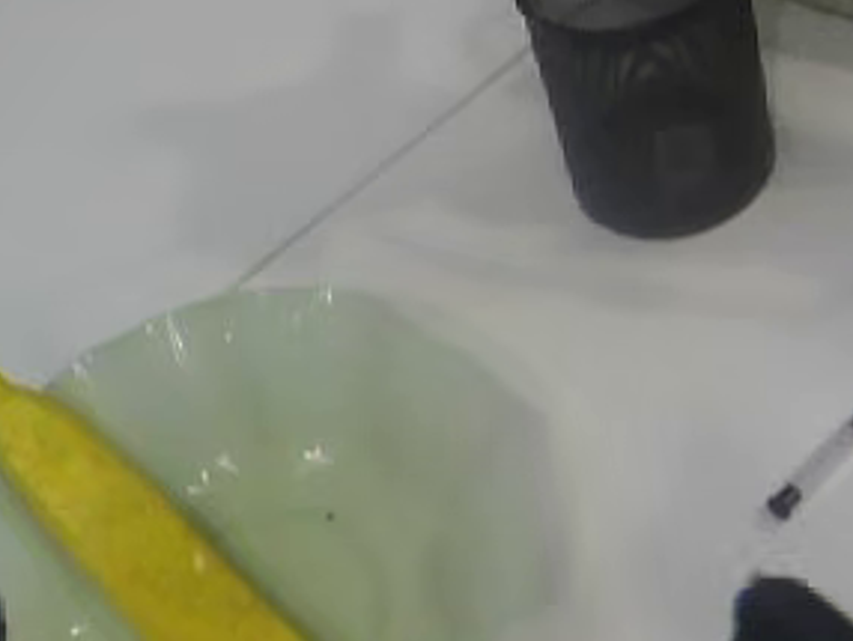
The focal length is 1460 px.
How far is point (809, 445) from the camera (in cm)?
49.5
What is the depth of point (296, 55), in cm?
73.0
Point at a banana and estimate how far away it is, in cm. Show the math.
Location: (222, 639)
Edge pixels: (113, 605), (192, 528)
Span in pixels = √((192 − 113)² + (605 − 528)²) = 110 px
Real span ≈ 3.7 cm
Distance from the camera = focal length × real span / span in pixels = 1460 × 3.7 / 110 = 49.1 cm
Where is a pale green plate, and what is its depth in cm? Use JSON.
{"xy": [341, 445], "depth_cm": 54.1}
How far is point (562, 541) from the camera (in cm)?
50.2
